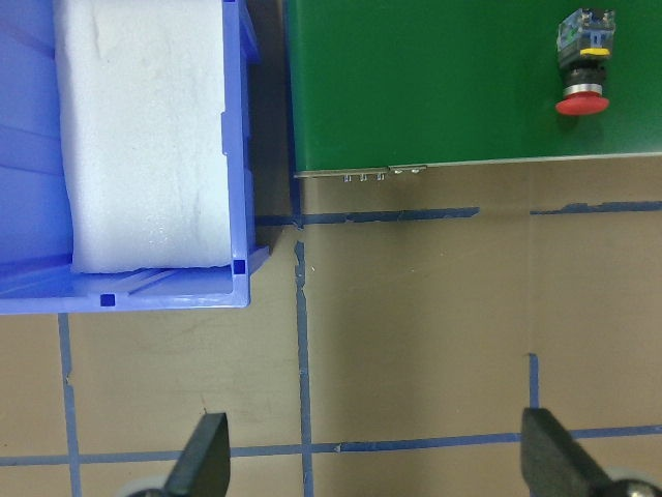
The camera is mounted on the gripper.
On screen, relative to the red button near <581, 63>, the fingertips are lower.
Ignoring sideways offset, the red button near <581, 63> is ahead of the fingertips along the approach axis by 9.6 inches.
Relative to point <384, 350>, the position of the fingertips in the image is lower.
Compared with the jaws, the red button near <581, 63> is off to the right.
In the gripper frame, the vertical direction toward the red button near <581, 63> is up.
